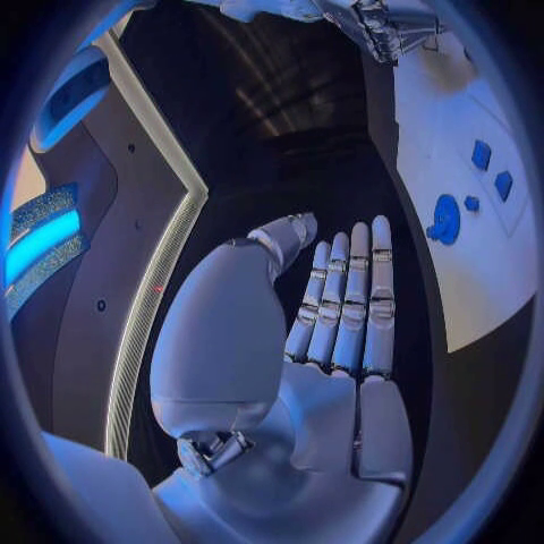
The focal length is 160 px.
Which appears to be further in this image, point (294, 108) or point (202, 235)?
point (202, 235)

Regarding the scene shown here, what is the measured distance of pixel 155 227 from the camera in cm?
124.9

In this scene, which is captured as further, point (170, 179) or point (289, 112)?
point (170, 179)

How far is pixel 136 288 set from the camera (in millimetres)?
1098

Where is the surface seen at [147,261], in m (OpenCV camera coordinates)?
(-1.214, -0.085, 1.192)

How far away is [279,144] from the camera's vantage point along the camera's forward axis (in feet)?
3.64

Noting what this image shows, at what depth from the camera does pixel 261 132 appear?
108.8 centimetres

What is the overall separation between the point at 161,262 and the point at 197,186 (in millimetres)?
844

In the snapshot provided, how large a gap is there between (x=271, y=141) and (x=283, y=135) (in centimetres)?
12.5

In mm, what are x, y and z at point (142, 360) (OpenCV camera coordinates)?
(-1273, 692, 1069)

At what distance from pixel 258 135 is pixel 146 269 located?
1431 millimetres

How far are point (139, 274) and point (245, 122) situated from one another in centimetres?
146.2

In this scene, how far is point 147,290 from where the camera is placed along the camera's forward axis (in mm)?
1174

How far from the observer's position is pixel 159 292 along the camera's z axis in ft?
4.10

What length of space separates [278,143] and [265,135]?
0.12 metres

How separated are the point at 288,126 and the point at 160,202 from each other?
1.36 metres

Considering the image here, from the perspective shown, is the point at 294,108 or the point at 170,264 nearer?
the point at 294,108

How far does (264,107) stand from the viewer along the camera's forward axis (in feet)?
3.04

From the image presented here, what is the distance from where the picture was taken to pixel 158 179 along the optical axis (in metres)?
1.23

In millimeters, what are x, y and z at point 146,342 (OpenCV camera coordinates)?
(-1222, 547, 1122)

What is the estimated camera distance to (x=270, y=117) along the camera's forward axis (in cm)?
97.1
